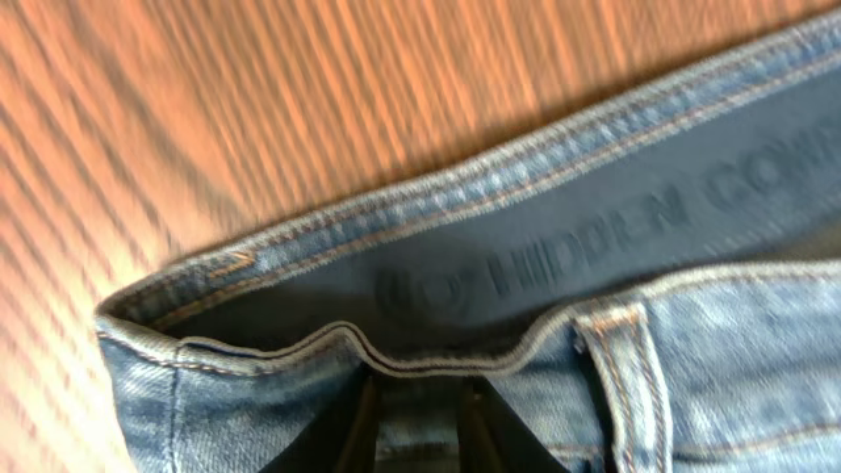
1. Is the gripper currently to the right of the light-blue denim jeans at (623,245), so that it must move left?
A: No
B: Yes
A
2. How much should the hand move up or down, in its own frame, to line up with the light-blue denim jeans at (623,245)?
A: down: 2.8 cm
B: up: 2.8 cm
B
3. find the forward offset of the light-blue denim jeans at (623,245) from the fingertips along the approach axis
1.7 cm.
